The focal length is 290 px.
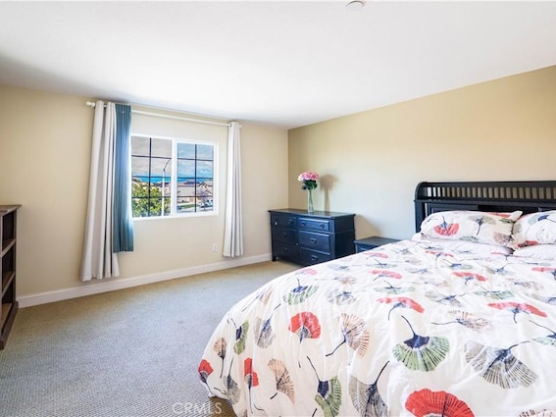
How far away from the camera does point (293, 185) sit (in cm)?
497

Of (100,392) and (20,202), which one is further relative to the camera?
(20,202)

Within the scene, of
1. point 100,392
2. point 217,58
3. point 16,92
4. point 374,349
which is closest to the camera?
point 374,349

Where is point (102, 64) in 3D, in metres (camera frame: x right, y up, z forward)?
(-1.43, 1.18, 2.42)

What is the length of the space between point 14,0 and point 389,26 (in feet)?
7.19

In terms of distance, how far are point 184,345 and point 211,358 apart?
0.76m

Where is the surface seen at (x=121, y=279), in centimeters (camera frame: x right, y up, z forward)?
(-187, -85, 353)

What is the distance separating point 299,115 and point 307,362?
3458 millimetres

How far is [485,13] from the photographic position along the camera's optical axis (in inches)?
66.5

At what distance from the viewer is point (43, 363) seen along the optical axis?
6.58 ft

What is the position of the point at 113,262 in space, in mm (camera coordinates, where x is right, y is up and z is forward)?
(-1875, -616, 3366)

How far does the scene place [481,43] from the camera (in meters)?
2.04

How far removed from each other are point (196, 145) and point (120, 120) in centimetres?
102

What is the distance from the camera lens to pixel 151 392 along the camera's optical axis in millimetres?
1693

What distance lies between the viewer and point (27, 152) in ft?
9.88

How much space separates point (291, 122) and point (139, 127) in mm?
2105

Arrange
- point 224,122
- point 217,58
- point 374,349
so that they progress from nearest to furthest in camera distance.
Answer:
point 374,349 → point 217,58 → point 224,122

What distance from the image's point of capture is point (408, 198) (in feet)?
11.1

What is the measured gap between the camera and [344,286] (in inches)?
56.9

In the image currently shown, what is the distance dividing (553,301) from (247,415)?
1445 mm

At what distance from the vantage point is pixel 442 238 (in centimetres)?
250

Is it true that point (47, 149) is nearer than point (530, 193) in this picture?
No

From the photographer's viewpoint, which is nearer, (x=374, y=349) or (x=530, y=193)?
(x=374, y=349)
